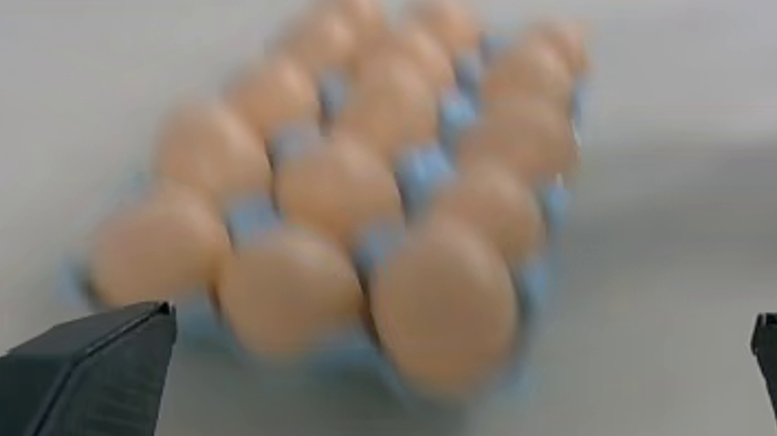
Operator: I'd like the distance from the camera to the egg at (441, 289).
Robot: 0.223 metres.
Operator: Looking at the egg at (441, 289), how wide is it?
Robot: 0.039 metres.
